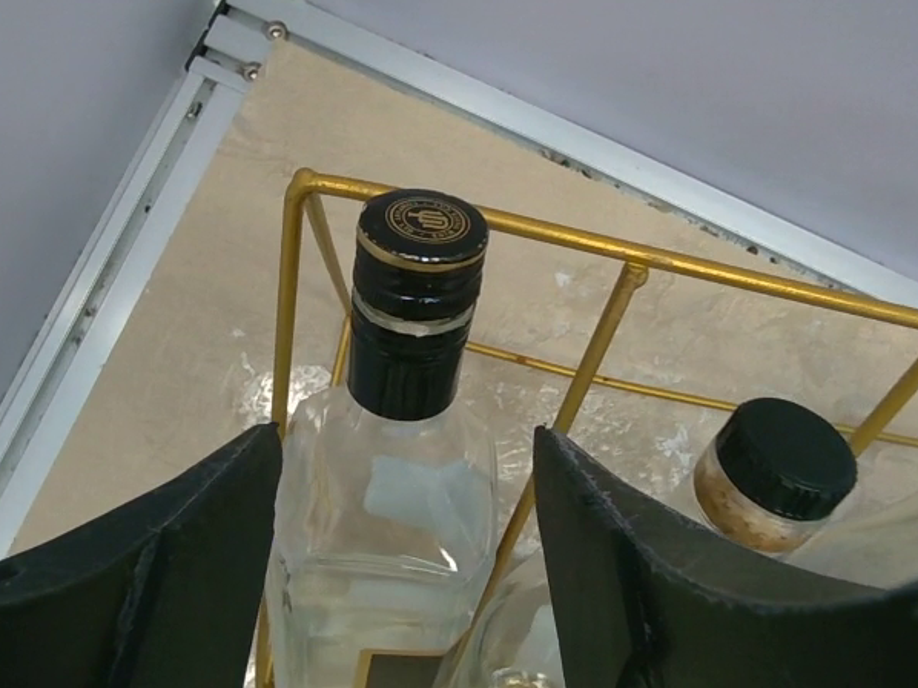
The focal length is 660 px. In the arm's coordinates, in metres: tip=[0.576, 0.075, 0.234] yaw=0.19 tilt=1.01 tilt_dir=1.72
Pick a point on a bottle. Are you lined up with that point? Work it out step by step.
Bottle: at (410, 355)
Going straight down, the gripper lands at: (404, 437)
Offset right in the picture ≈ 0.000 m
Offset up in the picture ≈ 0.018 m
Picture right, in the arm's axes = (cos(yaw), sin(yaw)) = (cos(0.19), sin(0.19)) = (0.982, 0.189)
Picture up, in the arm's axes = (-sin(yaw), cos(yaw)) = (-0.189, 0.982)
Move = offset right × picture right + offset up × picture up = 0.000 × (0.982, 0.189) + 0.018 × (-0.189, 0.982) = (-0.003, 0.018) m
Goal = tip + move = (0.576, 0.075) + (-0.003, 0.018) = (0.573, 0.093) m
Length of the move = √((-0.003)² + 0.018²) = 0.018 m
Lined up (within 0.02 m)? 0.018 < 0.02, so yes
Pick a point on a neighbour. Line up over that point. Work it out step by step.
Neighbour: at (786, 456)
Going straight down, the gripper lands at: (404, 437)
Offset right in the picture ≈ 0.082 m
Offset up in the picture ≈ -0.004 m
Picture right, in the arm's axes = (cos(yaw), sin(yaw)) = (cos(0.19), sin(0.19)) = (0.982, 0.189)
Picture up, in the arm's axes = (-sin(yaw), cos(yaw)) = (-0.189, 0.982)
Move = offset right × picture right + offset up × picture up = 0.082 × (0.982, 0.189) + (-0.004) × (-0.189, 0.982) = (0.081, 0.012) m
Goal = tip + move = (0.576, 0.075) + (0.081, 0.012) = (0.657, 0.087) m
Length of the move = √(0.081² + 0.012²) = 0.082 m
Lined up before moving (within 0.02 m)? 0.082 ≥ 0.02, so no
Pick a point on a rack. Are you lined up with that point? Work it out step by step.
Rack: at (763, 284)
Going straight down, the gripper lands at: (404, 437)
Offset right in the picture ≈ 0.086 m
Offset up in the picture ≈ 0.036 m
Picture right, in the arm's axes = (cos(yaw), sin(yaw)) = (cos(0.19), sin(0.19)) = (0.982, 0.189)
Picture up, in the arm's axes = (-sin(yaw), cos(yaw)) = (-0.189, 0.982)
Move = offset right × picture right + offset up × picture up = 0.086 × (0.982, 0.189) + 0.036 × (-0.189, 0.982) = (0.078, 0.052) m
Goal = tip + move = (0.576, 0.075) + (0.078, 0.052) = (0.654, 0.127) m
Length of the move = √(0.078² + 0.052²) = 0.094 m
Lined up (within 0.02 m)? 0.094 ≥ 0.02, so no
